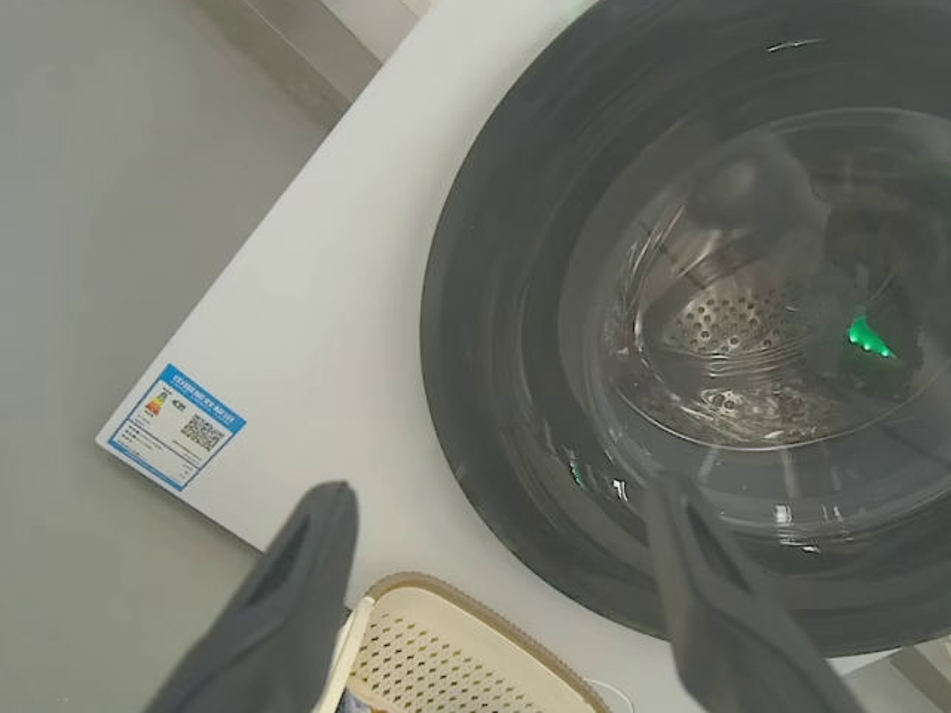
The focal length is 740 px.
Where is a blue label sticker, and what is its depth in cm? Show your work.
Position in the image: (182, 425)
Endpoints: (138, 402), (211, 458)
Size in the image = √((211 - 138)² + (458 - 402)²) = 92 px
Physical size ≈ 6.3 cm
Distance = focal length · physical size / size in the image = 740 · 6.3 / 92 = 50.7 cm
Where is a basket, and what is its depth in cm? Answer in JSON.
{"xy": [439, 663], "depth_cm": 59.4}
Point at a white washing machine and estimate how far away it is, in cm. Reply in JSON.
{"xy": [881, 184], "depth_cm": 41.7}
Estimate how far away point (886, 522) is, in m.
0.498
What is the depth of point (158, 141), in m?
0.846
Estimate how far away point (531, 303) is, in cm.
42.7
